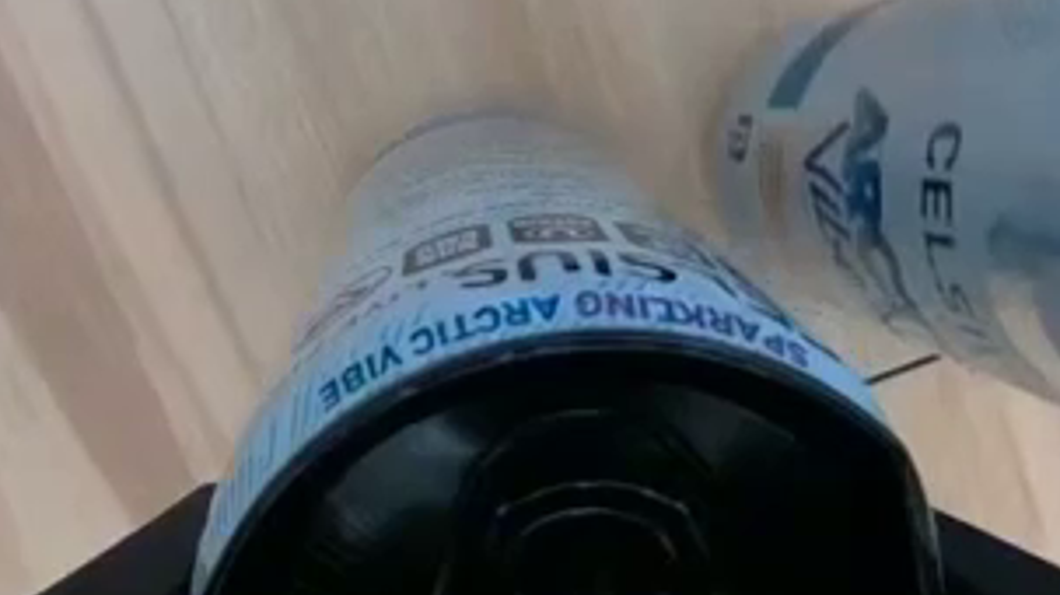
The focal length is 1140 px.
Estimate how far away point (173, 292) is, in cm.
27.1
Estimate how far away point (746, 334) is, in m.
0.08
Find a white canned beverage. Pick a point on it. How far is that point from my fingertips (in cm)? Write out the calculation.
Where the fingertips would meet: pixel (557, 526), depth ~ 10.9 cm
White canned beverage: pixel (564, 572), depth ~ 8.0 cm
Forward = object depth - fingertip depth = 8.0 - 10.9 = -2.9 cm
Right of the fingertips ~ -0.2 cm
Down from the fingertips ~ -0.2 cm
Distance = sqrt(forward**2 + right**2 + down**2) = sqrt((-2.9)**2 + (-0.2)**2 + (-0.2)**2) = 2.9 cm
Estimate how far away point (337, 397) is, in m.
0.08
